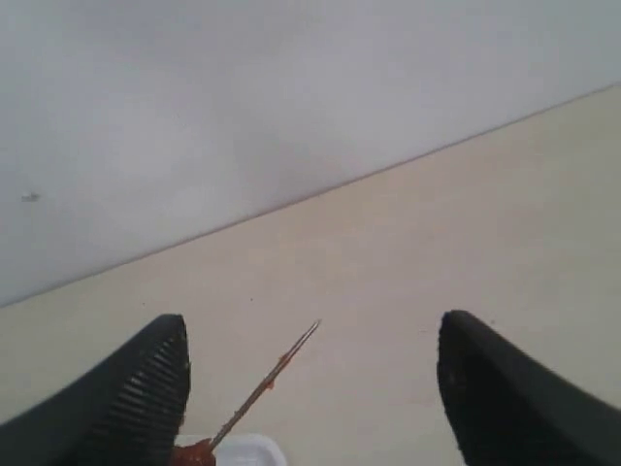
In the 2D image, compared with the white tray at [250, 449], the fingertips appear higher.
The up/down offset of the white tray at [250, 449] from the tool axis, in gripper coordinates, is 197 mm down.
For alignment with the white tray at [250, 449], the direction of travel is left.
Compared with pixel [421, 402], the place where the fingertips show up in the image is higher.
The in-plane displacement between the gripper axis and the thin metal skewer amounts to 16 mm left and 160 mm down.
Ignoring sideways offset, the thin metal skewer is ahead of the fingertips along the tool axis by 209 mm.
